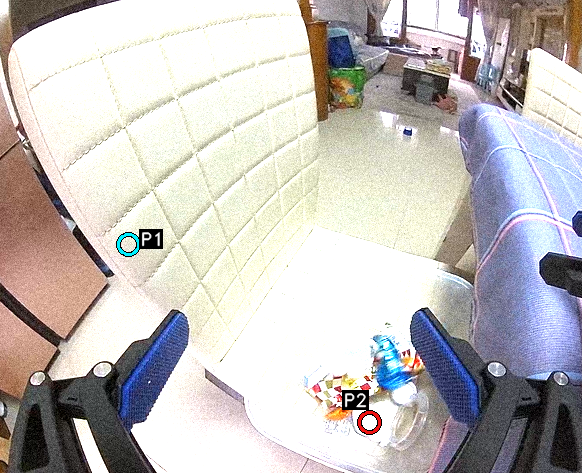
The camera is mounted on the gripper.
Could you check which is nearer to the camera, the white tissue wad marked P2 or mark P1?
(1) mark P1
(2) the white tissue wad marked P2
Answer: 1
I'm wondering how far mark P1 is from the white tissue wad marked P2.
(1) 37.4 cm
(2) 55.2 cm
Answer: 1
